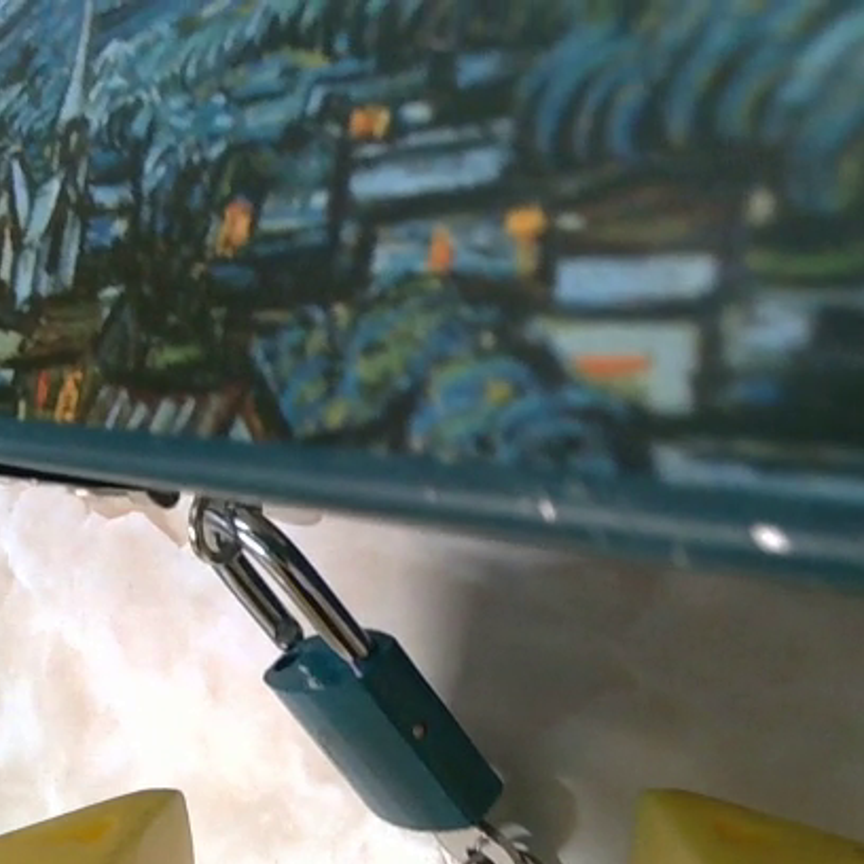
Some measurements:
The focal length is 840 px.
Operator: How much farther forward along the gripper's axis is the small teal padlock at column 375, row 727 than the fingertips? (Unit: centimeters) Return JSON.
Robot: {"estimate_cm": 0.7}
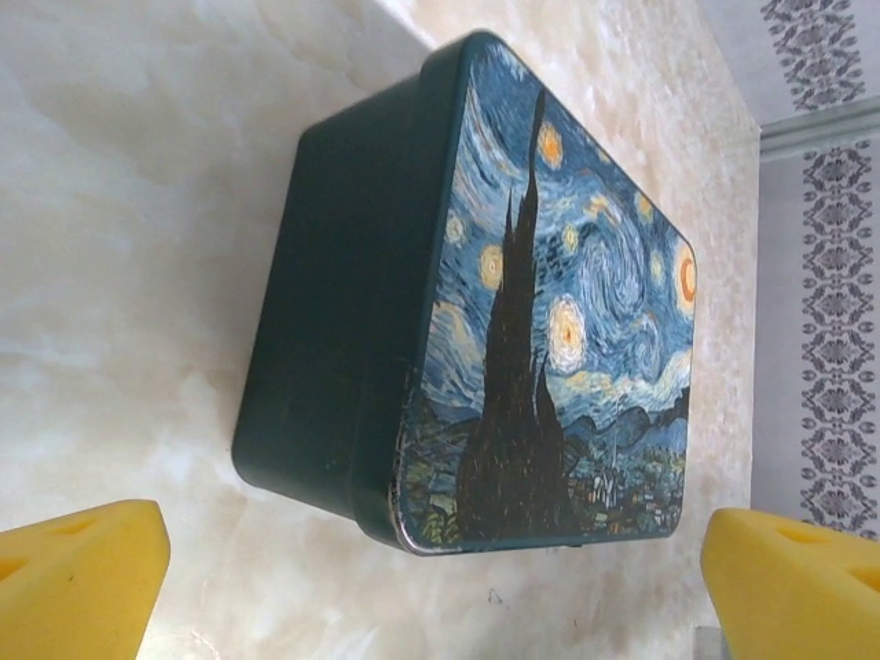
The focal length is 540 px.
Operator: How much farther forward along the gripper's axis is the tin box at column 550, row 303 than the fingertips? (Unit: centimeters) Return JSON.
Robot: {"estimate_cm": 7.4}
